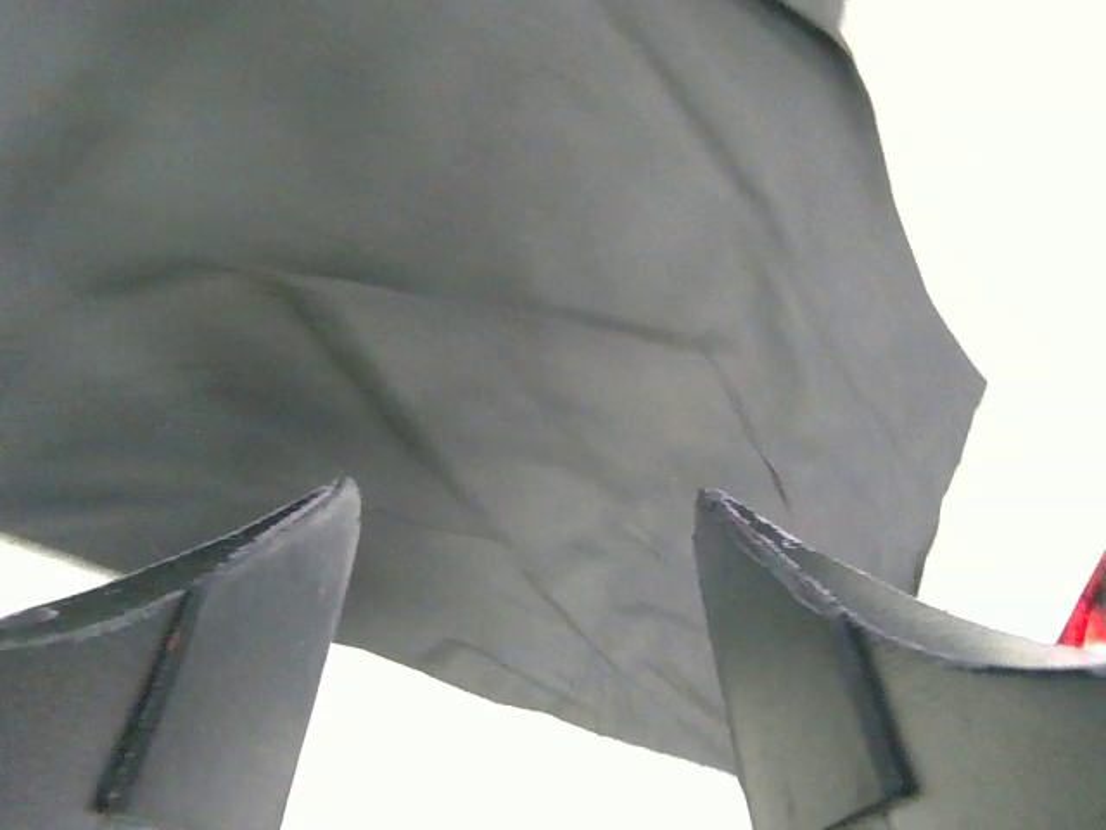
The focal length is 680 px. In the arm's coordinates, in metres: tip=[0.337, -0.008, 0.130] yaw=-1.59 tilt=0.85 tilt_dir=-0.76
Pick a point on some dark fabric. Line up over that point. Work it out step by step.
Dark fabric: pixel (484, 312)
Where the gripper would land: (335, 392)
Error right in the picture ≈ 0.062 m
Error up in the picture ≈ 0.023 m
Picture right, in the arm's axes = (cos(yaw), sin(yaw)) = (cos(-1.59), sin(-1.59)) = (-0.019, -1.000)
Picture up, in the arm's axes = (-sin(yaw), cos(yaw)) = (1.000, -0.019)
Move = error right * picture right + error up * picture up = 0.062 * (-0.019, -1.000) + 0.023 * (1.000, -0.019) = (0.022, -0.062) m
Goal = tip + move = (0.337, -0.008) + (0.022, -0.062) = (0.359, -0.070) m
Distance to move = sqrt(0.022^2 + (-0.062)^2) = 0.066 m
Lined up already (within 0.02 m)? 0.066 >= 0.02, so no
